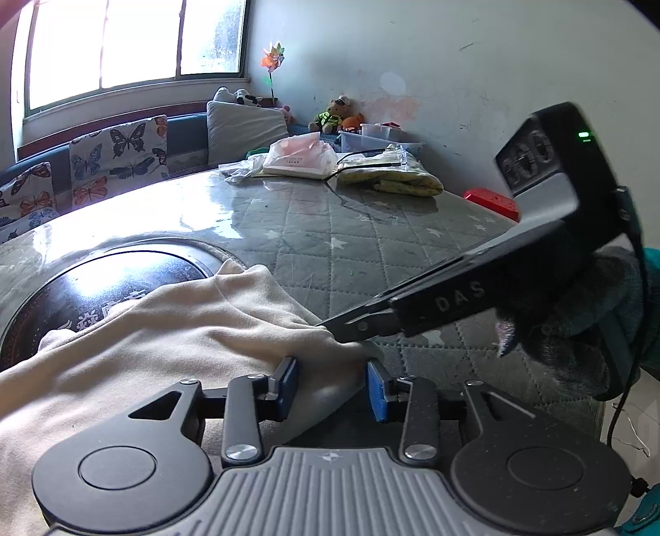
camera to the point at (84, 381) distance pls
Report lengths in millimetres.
From where the picture was taken, the point at (84, 381) is about 133 millimeters away.
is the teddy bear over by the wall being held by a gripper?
no, the teddy bear is just sitting by the wall.
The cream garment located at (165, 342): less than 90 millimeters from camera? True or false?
false
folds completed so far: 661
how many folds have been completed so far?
661 folds
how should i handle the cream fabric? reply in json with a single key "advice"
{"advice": "pinch it gently by an edge and lift slowly so it doesn't snag or stretch"}
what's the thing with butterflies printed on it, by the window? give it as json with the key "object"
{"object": "cushion"}
